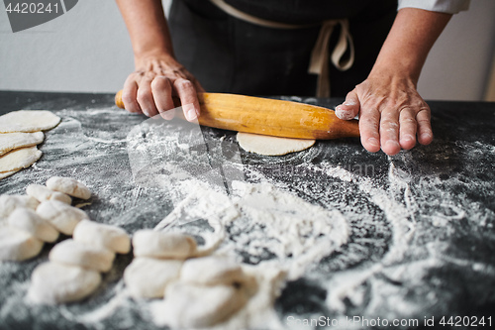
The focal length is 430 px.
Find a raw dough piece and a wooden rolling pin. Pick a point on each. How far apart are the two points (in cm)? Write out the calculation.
Raw dough piece: pixel (200, 304), depth: about 35.3 cm
Wooden rolling pin: pixel (269, 116), depth: about 59.5 cm
Offset across the image: about 19.6 cm
Depth offset = 59.5 - 35.3 = 24.2 cm
Total distance = sqrt(offset across the image^2 + depth offset^2) = sqrt(19.6^2 + 24.2^2) = 31.1 cm
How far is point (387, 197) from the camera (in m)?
0.489
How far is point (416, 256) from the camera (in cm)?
41.3
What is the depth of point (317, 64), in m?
0.793
